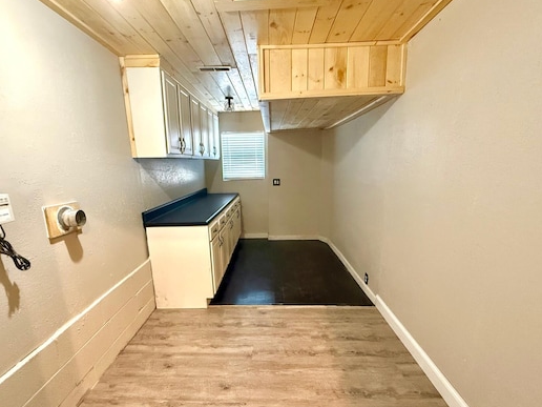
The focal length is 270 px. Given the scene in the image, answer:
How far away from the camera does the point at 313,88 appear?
2104 mm

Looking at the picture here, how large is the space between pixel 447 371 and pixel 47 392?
7.15 feet

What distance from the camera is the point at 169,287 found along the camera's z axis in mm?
2551

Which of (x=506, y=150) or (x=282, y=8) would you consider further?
(x=282, y=8)

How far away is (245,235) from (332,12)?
3919 millimetres

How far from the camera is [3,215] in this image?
1.09m

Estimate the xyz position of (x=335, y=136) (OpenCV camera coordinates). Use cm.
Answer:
(96, -99, 419)

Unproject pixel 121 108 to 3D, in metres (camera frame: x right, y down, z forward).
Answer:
(-1.19, -0.74, 2.14)

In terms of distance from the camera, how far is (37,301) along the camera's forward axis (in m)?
1.28

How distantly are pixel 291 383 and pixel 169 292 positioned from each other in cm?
147

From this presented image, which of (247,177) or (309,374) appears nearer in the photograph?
(309,374)

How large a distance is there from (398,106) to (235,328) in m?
2.21

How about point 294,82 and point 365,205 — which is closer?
point 294,82

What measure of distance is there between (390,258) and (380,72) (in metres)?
1.46

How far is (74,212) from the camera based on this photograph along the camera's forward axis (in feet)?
4.80

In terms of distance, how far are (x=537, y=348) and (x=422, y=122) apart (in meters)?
1.34

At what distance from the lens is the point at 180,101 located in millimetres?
2686

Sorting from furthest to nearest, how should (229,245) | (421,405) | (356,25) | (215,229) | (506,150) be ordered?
1. (229,245)
2. (215,229)
3. (356,25)
4. (421,405)
5. (506,150)

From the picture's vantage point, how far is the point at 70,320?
149cm

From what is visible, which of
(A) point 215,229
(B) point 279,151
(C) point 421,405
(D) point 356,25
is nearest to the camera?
(C) point 421,405

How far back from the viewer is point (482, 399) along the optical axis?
129cm

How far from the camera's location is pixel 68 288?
1.49 meters

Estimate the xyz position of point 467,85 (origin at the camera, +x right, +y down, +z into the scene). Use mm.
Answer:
(978, -580, 1435)
